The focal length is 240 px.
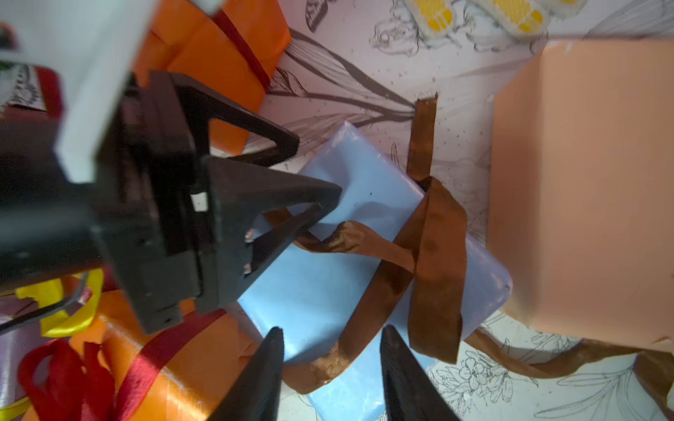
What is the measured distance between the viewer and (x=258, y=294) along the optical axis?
14.8 centimetres

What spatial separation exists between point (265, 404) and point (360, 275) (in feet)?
0.254

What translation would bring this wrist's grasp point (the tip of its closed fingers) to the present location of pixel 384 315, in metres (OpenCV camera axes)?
(0.029, 0.005, 0.034)

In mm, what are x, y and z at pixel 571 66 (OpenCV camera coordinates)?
(148, -80, 145)

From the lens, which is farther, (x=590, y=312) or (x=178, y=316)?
(x=590, y=312)

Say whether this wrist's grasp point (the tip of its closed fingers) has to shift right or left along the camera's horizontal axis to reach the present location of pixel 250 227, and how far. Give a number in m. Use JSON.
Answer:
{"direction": "left", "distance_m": 0.032}

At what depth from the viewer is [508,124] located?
181 mm

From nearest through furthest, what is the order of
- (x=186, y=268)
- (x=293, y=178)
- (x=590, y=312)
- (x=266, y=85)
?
(x=186, y=268)
(x=293, y=178)
(x=590, y=312)
(x=266, y=85)

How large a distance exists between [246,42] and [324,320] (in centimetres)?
20.1

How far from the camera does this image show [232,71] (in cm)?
18.9

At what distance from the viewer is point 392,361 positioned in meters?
0.078

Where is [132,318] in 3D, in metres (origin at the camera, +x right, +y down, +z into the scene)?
(-0.144, 0.076, 0.171)

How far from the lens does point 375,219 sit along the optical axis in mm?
141

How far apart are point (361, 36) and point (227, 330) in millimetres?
286

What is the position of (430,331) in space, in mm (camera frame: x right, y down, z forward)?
(47, 54, 111)

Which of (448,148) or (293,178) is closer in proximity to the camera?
(293,178)

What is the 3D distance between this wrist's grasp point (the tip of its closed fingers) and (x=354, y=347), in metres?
0.037

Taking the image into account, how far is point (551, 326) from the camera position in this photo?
136 millimetres

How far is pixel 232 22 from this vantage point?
0.171 metres

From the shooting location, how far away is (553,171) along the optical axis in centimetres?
14.2

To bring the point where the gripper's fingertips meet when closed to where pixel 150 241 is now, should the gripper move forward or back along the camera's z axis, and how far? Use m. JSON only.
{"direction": "back", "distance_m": 0.024}

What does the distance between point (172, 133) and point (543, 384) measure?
0.958 ft

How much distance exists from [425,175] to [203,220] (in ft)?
0.606

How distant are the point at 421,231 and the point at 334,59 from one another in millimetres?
193

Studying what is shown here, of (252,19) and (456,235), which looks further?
(252,19)

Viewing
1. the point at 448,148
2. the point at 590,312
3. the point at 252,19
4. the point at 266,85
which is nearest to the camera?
the point at 590,312

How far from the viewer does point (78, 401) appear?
0.149 meters
